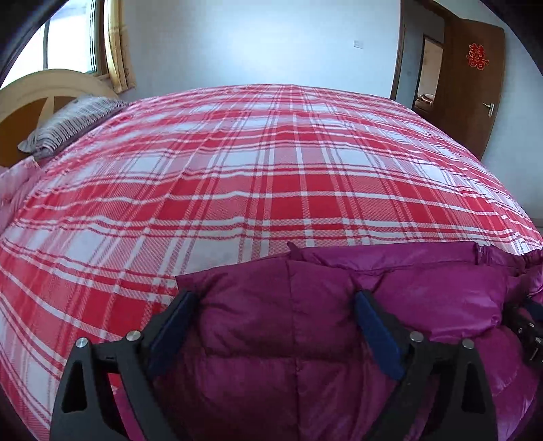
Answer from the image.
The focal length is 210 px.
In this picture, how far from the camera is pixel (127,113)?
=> 23.0in from the camera.
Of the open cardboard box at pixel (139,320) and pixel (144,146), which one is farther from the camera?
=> I don't see any open cardboard box in this image.
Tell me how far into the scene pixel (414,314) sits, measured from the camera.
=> 4.2in or so.
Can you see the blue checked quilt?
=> no
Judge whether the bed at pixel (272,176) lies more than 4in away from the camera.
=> yes
